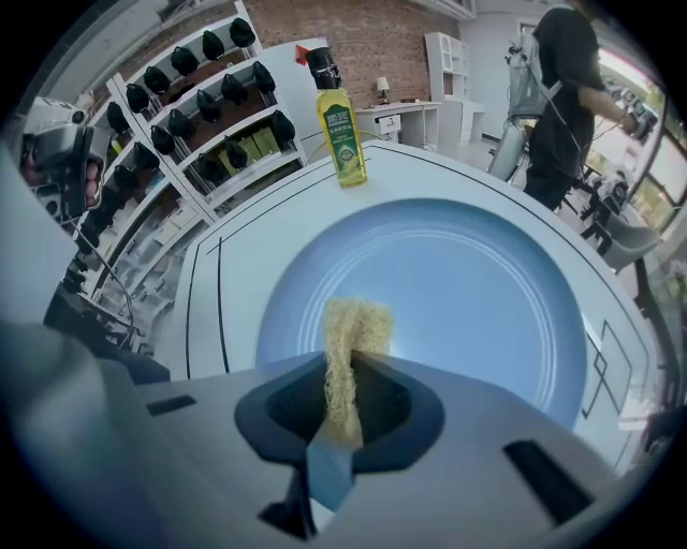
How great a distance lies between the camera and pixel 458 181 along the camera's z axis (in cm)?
20.4

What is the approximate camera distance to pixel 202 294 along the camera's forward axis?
0.672 feet

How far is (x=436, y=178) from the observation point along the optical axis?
0.220 m

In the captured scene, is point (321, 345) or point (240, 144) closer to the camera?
point (321, 345)

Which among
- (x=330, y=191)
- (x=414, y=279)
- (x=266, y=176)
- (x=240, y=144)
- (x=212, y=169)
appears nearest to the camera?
(x=414, y=279)

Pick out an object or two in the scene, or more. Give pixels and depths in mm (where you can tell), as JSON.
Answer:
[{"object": "thin yellow mesh sponge", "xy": [350, 327]}, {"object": "round blue plate", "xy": [472, 288], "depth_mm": 115}]

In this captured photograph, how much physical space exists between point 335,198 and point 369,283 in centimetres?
16.5

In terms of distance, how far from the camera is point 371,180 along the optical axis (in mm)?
252

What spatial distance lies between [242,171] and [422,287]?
5.911 feet

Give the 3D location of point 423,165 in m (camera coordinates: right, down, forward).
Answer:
(0.148, -0.196, 0.250)

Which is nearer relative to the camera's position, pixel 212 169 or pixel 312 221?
pixel 312 221

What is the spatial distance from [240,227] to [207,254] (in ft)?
0.288

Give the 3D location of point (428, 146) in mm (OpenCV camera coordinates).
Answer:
(1170, -1711, 1734)

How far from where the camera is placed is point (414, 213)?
0.489ft

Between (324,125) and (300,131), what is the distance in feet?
4.609

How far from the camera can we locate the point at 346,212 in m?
0.216

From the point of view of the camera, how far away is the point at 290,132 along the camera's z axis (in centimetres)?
100.0

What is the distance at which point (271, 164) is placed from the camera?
3.848 feet
